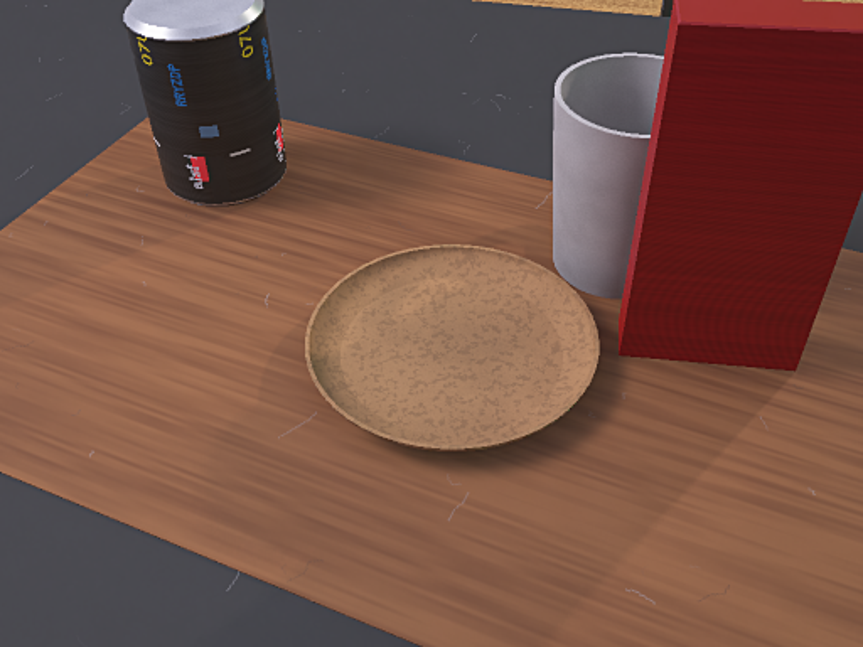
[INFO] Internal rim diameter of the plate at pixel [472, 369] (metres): 0.14
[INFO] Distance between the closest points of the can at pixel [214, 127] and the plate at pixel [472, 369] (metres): 0.10
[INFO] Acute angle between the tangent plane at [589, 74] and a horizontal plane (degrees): 87
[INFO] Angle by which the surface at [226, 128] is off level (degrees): 90
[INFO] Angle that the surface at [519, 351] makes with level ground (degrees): 0
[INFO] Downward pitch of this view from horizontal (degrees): 43
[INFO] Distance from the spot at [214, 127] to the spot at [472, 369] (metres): 0.20
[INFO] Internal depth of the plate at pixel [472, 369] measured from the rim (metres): 0.01
